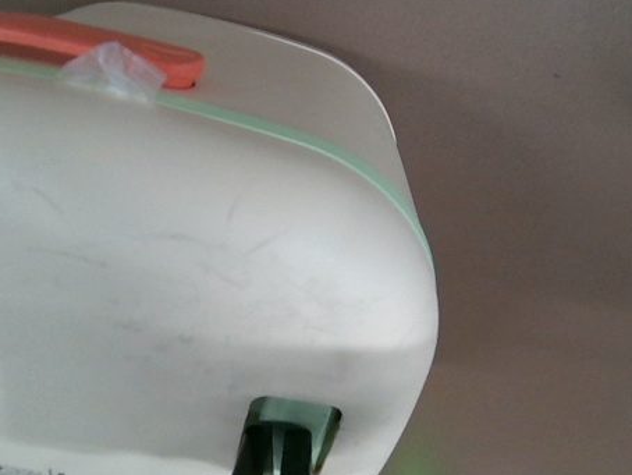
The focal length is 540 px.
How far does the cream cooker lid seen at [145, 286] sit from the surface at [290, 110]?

I get 6.5cm.

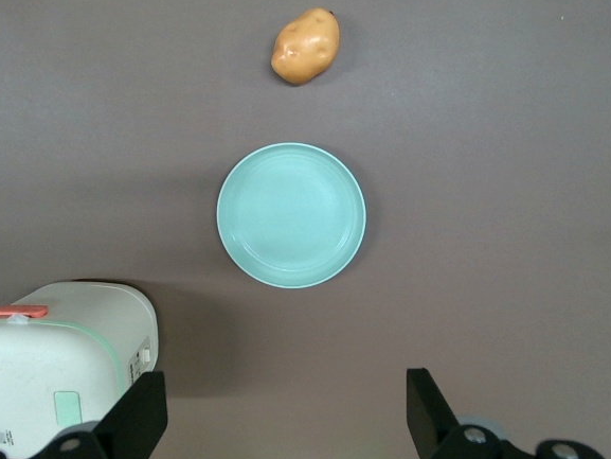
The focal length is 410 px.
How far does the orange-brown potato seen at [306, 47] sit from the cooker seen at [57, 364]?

I get 44.5cm.

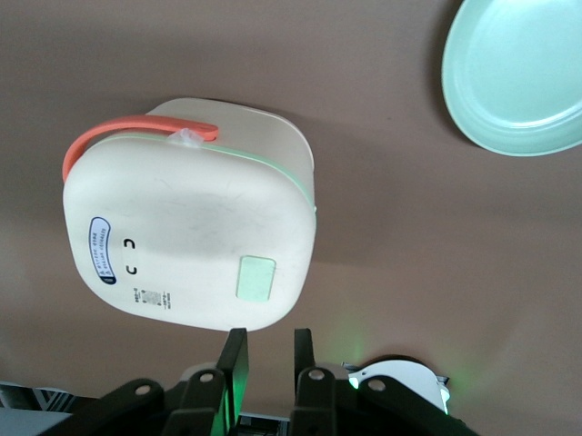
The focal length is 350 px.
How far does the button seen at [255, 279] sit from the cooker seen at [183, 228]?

I get 6.5cm.

